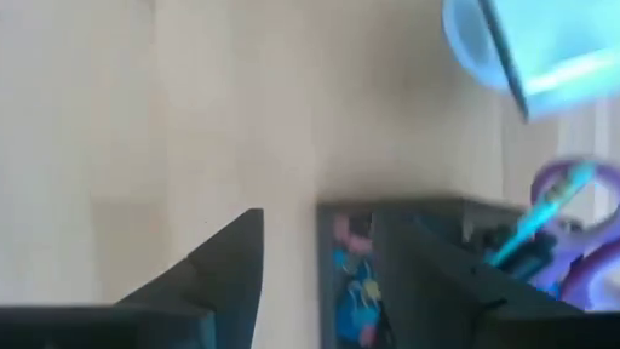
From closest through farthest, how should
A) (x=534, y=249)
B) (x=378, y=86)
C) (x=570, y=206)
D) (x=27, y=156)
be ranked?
(x=534, y=249), (x=27, y=156), (x=378, y=86), (x=570, y=206)

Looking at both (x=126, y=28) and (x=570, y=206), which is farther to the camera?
(x=570, y=206)

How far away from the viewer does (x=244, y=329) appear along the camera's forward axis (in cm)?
8.1

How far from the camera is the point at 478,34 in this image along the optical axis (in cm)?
26.9

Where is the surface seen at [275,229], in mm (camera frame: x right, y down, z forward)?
(-23, 35, 249)

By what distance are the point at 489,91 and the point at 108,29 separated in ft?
0.83

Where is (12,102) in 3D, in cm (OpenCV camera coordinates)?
(-16.6, -4.0, 20.4)

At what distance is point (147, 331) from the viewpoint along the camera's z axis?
35mm

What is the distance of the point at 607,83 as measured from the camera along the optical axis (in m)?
0.20

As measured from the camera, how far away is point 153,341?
0.04 metres

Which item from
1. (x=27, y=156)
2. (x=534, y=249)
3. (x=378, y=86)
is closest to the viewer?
(x=534, y=249)

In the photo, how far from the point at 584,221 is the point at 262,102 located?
260mm

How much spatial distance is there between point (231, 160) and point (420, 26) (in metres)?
0.16

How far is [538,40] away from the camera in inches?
6.76

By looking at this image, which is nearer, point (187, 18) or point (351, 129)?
point (187, 18)

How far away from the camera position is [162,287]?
62mm

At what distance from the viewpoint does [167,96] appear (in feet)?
0.74

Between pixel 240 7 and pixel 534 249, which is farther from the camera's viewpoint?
pixel 240 7

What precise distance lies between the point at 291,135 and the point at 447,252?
0.18 meters

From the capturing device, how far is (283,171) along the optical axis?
0.25 m

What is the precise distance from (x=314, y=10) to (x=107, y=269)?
0.20 metres

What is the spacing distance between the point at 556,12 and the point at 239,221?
0.16 meters

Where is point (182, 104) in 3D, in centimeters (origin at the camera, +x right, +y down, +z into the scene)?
(-7.7, -4.2, 22.9)
